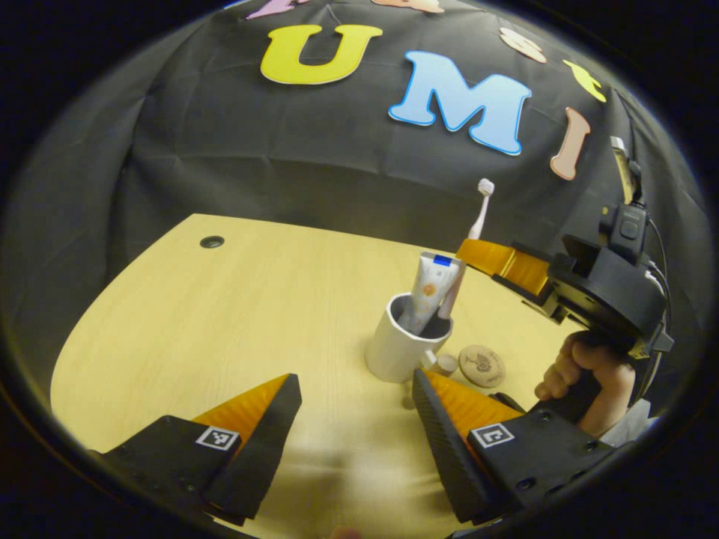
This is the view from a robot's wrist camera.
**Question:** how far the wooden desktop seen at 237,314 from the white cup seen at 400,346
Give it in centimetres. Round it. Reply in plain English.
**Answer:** They're about 26 cm apart.

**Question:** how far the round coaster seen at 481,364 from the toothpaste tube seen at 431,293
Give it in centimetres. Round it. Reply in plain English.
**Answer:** They're about 25 cm apart.

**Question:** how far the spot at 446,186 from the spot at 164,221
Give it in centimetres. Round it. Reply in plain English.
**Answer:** They're about 100 cm apart.

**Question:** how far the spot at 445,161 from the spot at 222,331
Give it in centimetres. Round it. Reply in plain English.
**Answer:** They're about 69 cm apart.

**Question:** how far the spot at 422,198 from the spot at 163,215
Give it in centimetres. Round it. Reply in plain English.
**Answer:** They're about 92 cm apart.

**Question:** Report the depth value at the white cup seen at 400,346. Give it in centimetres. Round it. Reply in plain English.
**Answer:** It's 26 cm away.

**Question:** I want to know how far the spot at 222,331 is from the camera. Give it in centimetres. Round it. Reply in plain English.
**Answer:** 31 cm from the camera.

